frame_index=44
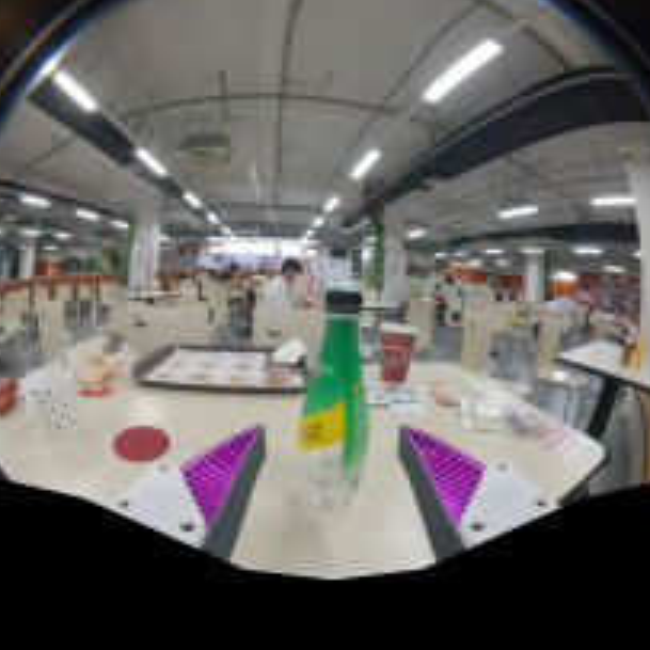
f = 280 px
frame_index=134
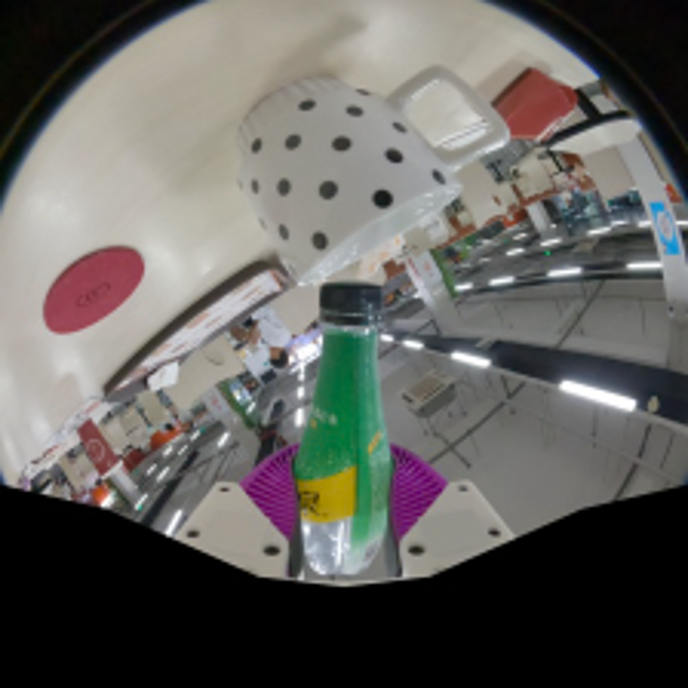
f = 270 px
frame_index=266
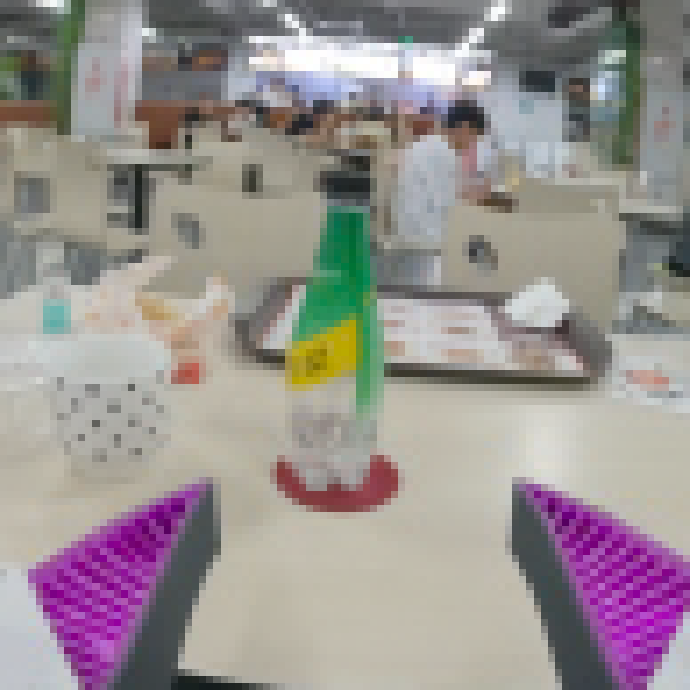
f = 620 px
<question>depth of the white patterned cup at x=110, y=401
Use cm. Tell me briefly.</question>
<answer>About 37.4 cm.</answer>
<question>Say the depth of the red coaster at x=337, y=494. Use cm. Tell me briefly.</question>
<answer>The red coaster at x=337, y=494 sits about 42.0 cm away.</answer>
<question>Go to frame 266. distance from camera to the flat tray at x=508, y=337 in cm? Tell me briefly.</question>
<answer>Somewhere near 73.0 cm.</answer>
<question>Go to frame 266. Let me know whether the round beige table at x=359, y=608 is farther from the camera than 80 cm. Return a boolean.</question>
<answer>False</answer>
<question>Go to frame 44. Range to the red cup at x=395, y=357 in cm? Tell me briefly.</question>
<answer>The depth is 60.6 cm.</answer>
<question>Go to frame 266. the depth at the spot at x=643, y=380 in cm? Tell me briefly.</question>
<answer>Depth: 64.1 cm.</answer>
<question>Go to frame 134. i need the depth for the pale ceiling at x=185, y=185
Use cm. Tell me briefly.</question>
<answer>Somewhere near 9.9 cm.</answer>
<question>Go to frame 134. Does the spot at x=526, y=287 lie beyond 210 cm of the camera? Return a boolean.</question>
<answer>True</answer>
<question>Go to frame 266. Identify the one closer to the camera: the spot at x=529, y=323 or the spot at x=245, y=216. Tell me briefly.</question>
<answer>The nearer one is the spot at x=529, y=323.</answer>
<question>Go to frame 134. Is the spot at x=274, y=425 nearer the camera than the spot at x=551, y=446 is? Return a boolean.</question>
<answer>False</answer>
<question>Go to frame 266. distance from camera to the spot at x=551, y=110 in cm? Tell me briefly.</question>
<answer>I'd say 693.2 cm.</answer>
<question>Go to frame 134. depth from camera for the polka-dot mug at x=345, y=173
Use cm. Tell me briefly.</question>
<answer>Somewhere near 7.1 cm.</answer>
